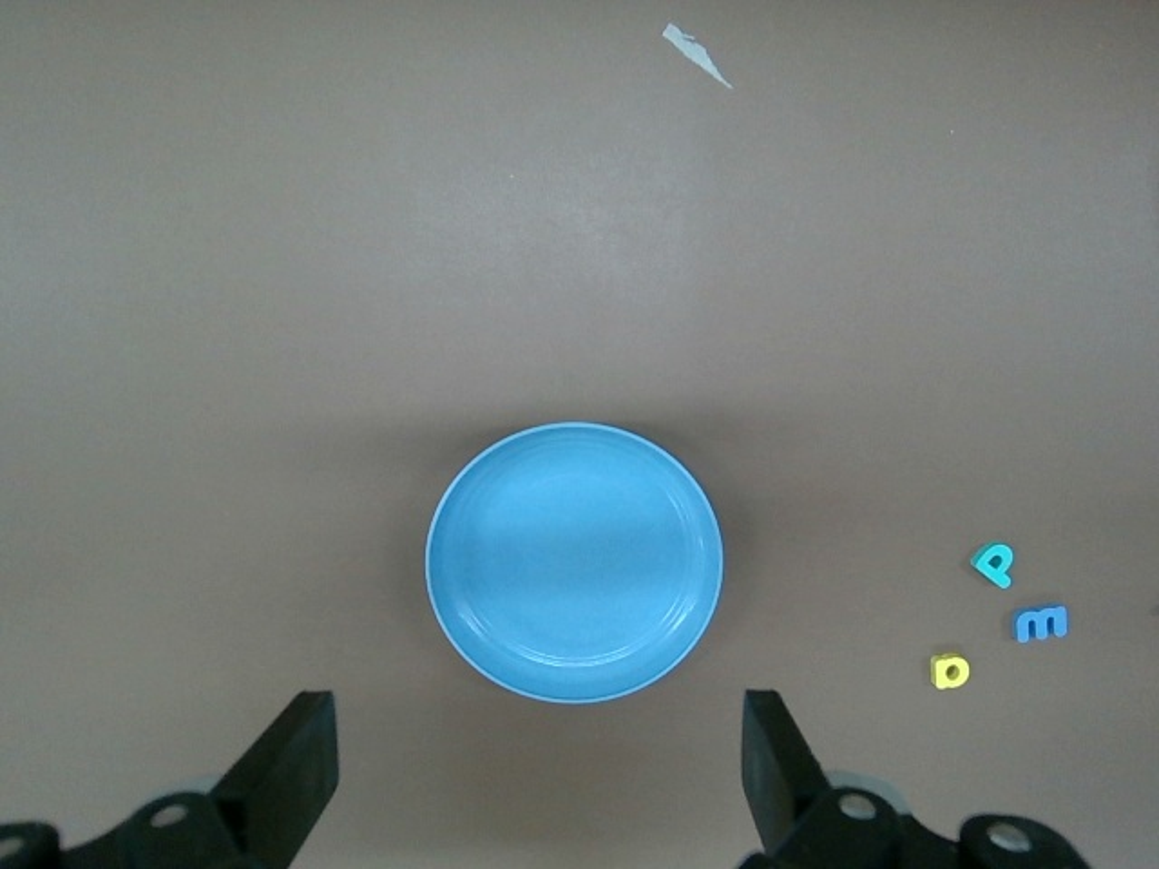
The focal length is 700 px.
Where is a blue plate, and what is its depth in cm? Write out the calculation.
Position in the image: (576, 556)
Opposite edges: (426, 562), (721, 562)
Apparent span = 721 - 426 = 295 px
True span ~ 19.7 cm
Depth = focal length * true span / apparent span = 700 * 19.7 / 295 = 46.7 cm
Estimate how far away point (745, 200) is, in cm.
44.8
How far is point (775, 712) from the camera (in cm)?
13.7
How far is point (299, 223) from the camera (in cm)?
44.4
